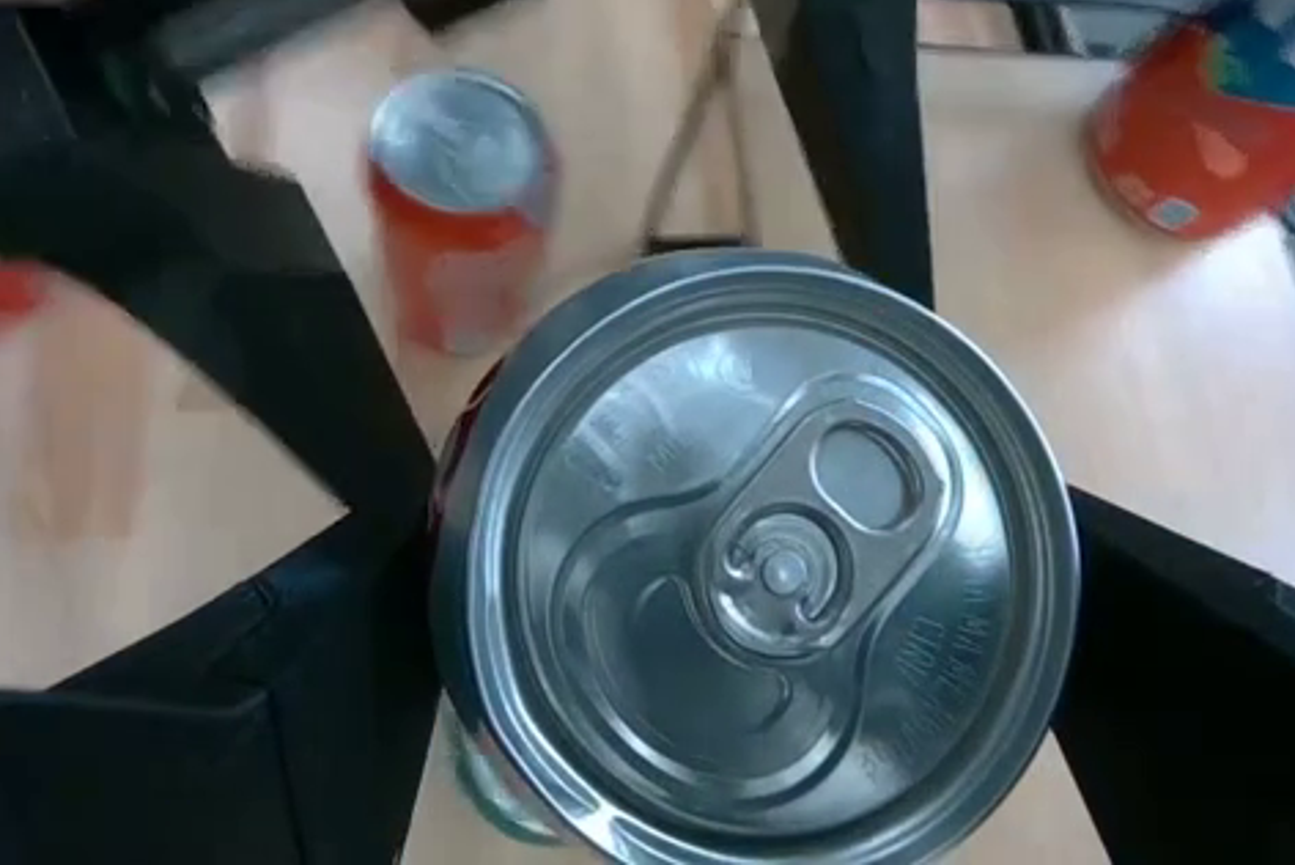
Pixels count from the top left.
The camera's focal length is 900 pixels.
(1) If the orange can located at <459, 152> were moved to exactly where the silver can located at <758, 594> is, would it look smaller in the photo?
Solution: No.
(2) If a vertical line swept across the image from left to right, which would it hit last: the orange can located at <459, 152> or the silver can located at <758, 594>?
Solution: The silver can.
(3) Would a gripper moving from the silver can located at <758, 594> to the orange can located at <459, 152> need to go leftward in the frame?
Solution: Yes.
